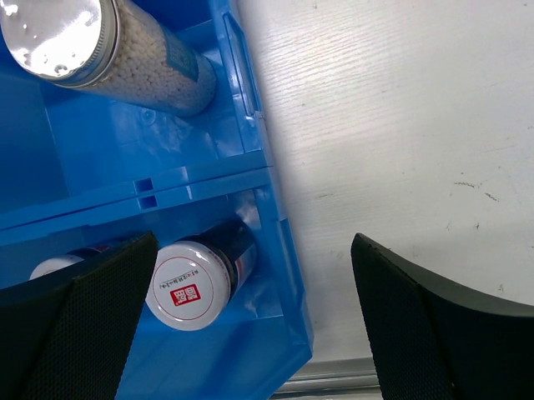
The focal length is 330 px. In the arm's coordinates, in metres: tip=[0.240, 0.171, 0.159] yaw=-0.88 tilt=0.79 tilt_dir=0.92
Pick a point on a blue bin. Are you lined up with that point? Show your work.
Blue bin: pixel (97, 168)
Going straight down, the gripper lands at: (298, 204)
Error right in the image: about -0.204 m
Error up in the image: about 0.030 m
Image right, in the arm's axes = (cos(yaw), sin(yaw)) = (cos(-0.88), sin(-0.88)) = (0.637, -0.771)
Image up, in the arm's axes = (-sin(yaw), cos(yaw)) = (0.771, 0.637)
Move = error right * image right + error up * image up = -0.204 * (0.637, -0.771) + 0.030 * (0.771, 0.637) = (-0.107, 0.176) m
New position = tip + move = (0.240, 0.171) + (-0.107, 0.176) = (0.133, 0.347) m
Distance to move = sqrt((-0.107)^2 + 0.176^2) = 0.206 m
Lined up (within 0.02 m)? 0.206 >= 0.02, so no
